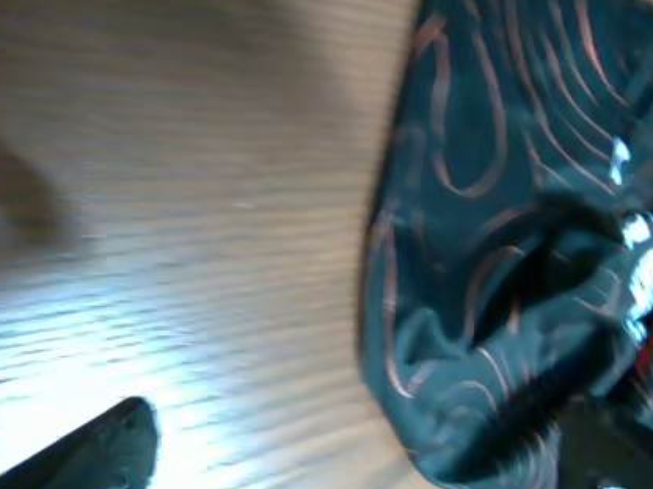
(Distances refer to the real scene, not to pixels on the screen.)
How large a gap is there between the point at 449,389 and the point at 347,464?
5.2 centimetres

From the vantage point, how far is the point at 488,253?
20.4 cm

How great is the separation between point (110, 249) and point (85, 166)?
0.069 feet

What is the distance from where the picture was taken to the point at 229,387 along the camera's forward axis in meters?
0.16

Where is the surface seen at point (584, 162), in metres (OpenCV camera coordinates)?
(0.121, -0.039, 0.231)

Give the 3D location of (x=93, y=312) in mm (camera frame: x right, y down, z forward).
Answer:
(-58, 17, 132)

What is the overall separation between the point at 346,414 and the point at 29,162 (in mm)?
131

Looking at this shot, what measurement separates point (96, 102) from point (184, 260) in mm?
45

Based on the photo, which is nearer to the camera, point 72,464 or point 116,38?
point 72,464

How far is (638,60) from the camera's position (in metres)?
0.24

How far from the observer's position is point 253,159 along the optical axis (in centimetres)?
14.6

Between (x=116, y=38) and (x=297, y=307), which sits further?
(x=297, y=307)

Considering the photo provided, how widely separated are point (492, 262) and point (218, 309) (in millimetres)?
113

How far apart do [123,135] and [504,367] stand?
0.632 feet

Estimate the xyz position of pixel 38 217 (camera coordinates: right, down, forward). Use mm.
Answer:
(-65, -6, 120)

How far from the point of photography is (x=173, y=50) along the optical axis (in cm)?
12.8

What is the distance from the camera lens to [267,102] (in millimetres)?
145

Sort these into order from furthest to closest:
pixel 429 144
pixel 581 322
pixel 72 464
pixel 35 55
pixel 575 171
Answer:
1. pixel 581 322
2. pixel 575 171
3. pixel 429 144
4. pixel 35 55
5. pixel 72 464

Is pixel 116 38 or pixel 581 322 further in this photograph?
pixel 581 322

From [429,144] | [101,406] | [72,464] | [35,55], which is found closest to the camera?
[72,464]

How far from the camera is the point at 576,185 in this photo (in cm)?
23.3

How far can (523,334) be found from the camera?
0.758 feet

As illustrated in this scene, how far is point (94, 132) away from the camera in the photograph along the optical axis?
0.12 meters
